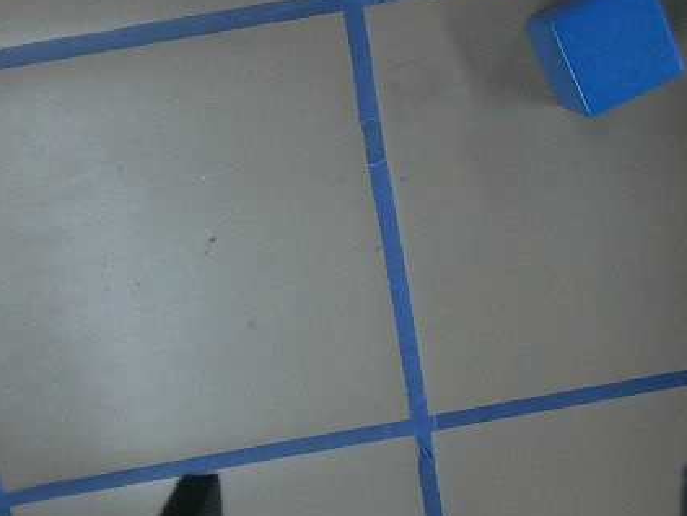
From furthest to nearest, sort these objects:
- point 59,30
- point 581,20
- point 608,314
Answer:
1. point 608,314
2. point 59,30
3. point 581,20

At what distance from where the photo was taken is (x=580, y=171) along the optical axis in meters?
0.40

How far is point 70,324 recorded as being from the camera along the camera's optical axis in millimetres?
421

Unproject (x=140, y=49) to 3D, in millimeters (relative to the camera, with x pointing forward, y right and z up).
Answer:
(378, -101, 104)

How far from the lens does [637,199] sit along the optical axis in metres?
0.40

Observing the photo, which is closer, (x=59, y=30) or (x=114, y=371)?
(x=59, y=30)

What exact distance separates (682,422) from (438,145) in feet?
0.73

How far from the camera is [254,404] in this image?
43.6cm

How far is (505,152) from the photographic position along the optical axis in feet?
1.29

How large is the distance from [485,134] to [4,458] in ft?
1.06

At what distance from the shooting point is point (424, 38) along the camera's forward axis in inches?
14.78

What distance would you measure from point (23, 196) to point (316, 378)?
0.599 feet

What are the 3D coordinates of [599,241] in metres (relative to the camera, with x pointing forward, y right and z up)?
(0.407, 0.140, 0.009)

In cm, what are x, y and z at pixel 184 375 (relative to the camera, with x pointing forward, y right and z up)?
(43.0, -8.7, -6.5)

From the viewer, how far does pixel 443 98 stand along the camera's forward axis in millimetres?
384

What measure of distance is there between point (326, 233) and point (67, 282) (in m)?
0.14

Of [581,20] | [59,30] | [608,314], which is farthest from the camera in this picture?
[608,314]

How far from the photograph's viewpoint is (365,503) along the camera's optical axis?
455 mm

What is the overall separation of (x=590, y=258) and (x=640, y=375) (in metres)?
0.08

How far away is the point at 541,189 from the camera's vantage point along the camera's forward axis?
0.40 m

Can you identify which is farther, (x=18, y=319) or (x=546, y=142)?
(x=18, y=319)

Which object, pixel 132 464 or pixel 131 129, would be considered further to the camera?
pixel 132 464

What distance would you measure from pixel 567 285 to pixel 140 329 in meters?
0.23
